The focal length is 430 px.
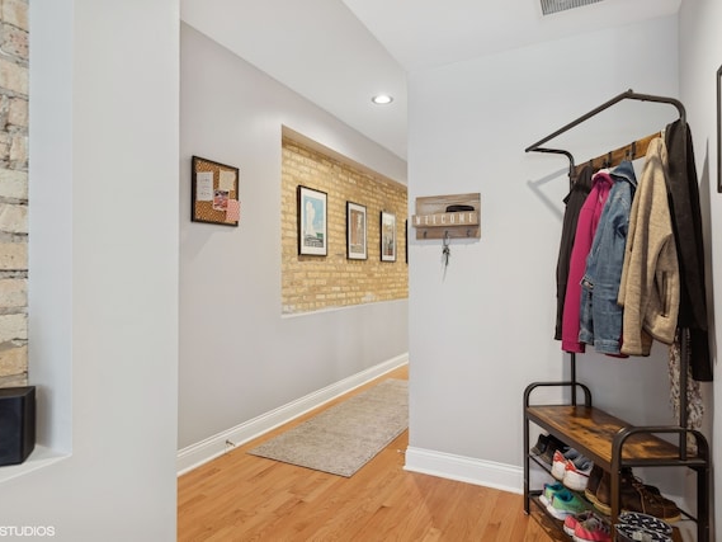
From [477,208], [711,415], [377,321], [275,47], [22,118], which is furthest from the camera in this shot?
[377,321]

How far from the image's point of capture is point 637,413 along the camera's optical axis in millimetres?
2061

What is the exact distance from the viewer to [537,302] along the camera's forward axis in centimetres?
231

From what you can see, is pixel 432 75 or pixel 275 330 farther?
pixel 275 330

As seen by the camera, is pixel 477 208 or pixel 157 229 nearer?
pixel 157 229

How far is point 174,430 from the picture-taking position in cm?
129

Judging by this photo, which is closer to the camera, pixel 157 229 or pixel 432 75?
pixel 157 229

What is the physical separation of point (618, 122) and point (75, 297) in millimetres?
2408

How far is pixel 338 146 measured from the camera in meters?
4.23

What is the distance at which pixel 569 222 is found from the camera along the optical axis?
2.01 m

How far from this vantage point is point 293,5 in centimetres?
244

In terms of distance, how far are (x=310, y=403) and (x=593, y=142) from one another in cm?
287

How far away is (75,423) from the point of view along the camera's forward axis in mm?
1029

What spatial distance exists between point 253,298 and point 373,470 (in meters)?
1.42

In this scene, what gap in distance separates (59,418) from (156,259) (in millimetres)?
455

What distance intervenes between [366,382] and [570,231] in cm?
314

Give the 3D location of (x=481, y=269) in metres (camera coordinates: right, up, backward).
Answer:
(0.68, 0.01, -2.44)

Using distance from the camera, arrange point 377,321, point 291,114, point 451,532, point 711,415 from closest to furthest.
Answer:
point 711,415, point 451,532, point 291,114, point 377,321

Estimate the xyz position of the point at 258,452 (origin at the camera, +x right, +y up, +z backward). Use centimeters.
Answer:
(-67, -119, -282)

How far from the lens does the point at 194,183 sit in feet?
8.54

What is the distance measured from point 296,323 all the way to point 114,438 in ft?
8.21

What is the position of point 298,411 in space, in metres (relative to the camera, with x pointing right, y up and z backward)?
(-0.52, -1.17, -3.59)

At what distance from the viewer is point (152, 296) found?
121cm
